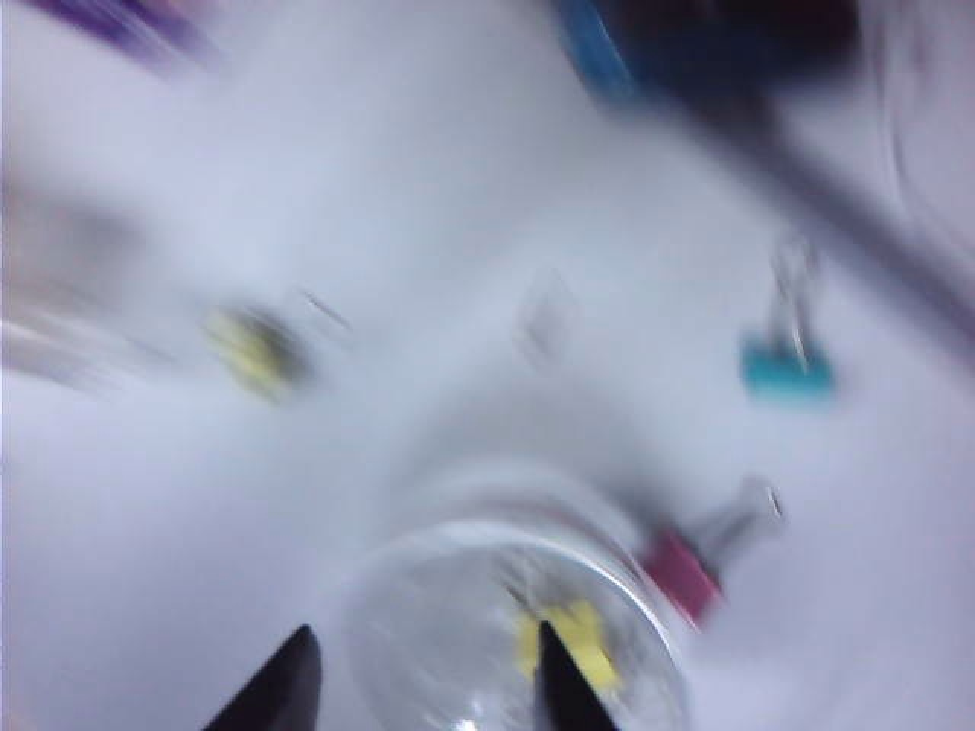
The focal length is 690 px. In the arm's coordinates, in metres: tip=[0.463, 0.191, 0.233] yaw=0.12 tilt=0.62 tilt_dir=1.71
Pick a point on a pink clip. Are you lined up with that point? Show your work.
Pink clip: pixel (686, 571)
Where the gripper would land if lowered straight down: (481, 503)
Offset right in the image ≈ 0.068 m
Offset up in the image ≈ -0.020 m
Image right, in the arm's axes = (cos(yaw), sin(yaw)) = (cos(0.12), sin(0.12)) = (0.993, 0.120)
Image up, in the arm's axes = (-sin(yaw), cos(yaw)) = (-0.120, 0.993)
Move = offset right × image right + offset up × image up = 0.068 × (0.993, 0.120) + (-0.020) × (-0.120, 0.993) = (0.070, -0.012) m
Target = tip + move = (0.463, 0.191) + (0.070, -0.012) = (0.533, 0.179) m
Length of the move = √(0.070² + (-0.012)²) = 0.071 m
Lined up (within 0.02 m)? 0.071 ≥ 0.02, so no
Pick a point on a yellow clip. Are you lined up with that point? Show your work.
Yellow clip: pixel (259, 349)
Where the gripper would land if lowered straight down: (481, 503)
Offset right in the image ≈ -0.077 m
Offset up in the image ≈ 0.052 m
Image right, in the arm's axes = (cos(yaw), sin(yaw)) = (cos(0.12), sin(0.12)) = (0.993, 0.120)
Image up, in the arm's axes = (-sin(yaw), cos(yaw)) = (-0.120, 0.993)
Move = offset right × image right + offset up × image up = -0.077 × (0.993, 0.120) + 0.052 × (-0.120, 0.993) = (-0.083, 0.042) m
Target = tip + move = (0.463, 0.191) + (-0.083, 0.042) = (0.380, 0.233) m
Length of the move = √((-0.083)² + 0.042²) = 0.093 m
Lined up (within 0.02 m)? 0.093 ≥ 0.02, so no
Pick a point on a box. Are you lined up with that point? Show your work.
Box: pixel (457, 611)
Where the gripper would land if lowered straight down: (481, 503)
Offset right in the image ≈ -0.007 m
Offset up in the image ≈ -0.035 m
Image right, in the arm's axes = (cos(yaw), sin(yaw)) = (cos(0.12), sin(0.12)) = (0.993, 0.120)
Image up, in the arm's axes = (-sin(yaw), cos(yaw)) = (-0.120, 0.993)
Move = offset right × image right + offset up × image up = -0.007 × (0.993, 0.120) + (-0.035) × (-0.120, 0.993) = (-0.003, -0.036) m
Target = tip + move = (0.463, 0.191) + (-0.003, -0.036) = (0.460, 0.155) m
Length of the move = √((-0.003)² + (-0.036)²) = 0.036 m
Lined up (within 0.02 m)? 0.036 ≥ 0.02, so no
